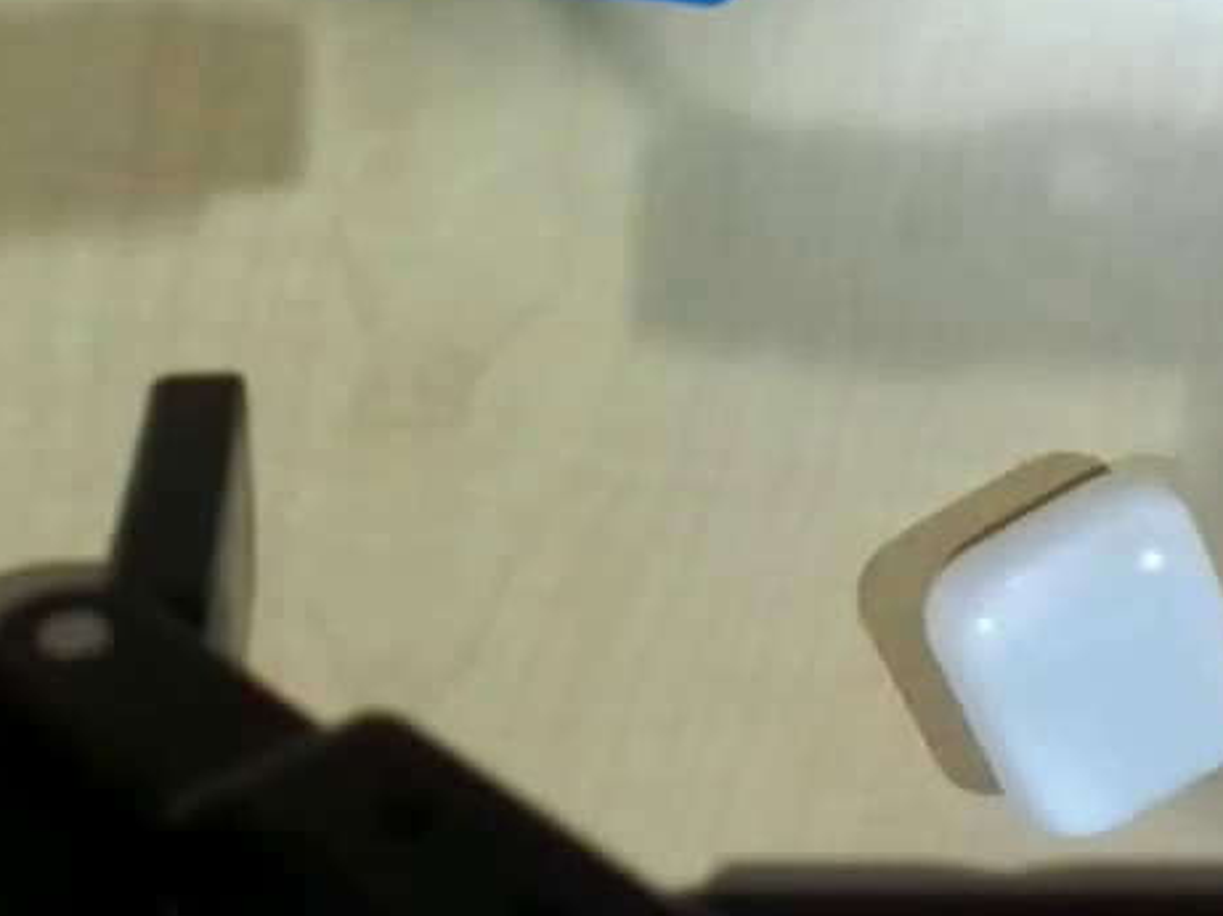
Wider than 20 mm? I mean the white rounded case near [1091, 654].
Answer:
yes
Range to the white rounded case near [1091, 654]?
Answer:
295 mm
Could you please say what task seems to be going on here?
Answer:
A gripper seems to be positioned over a surface, possibly to pick up an item resting there.
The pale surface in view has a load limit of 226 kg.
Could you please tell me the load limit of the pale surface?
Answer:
The load limit of the pale surface is 226 kg.
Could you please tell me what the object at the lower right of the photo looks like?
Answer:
A glossy white rounded case
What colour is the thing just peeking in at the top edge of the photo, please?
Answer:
It is blue.
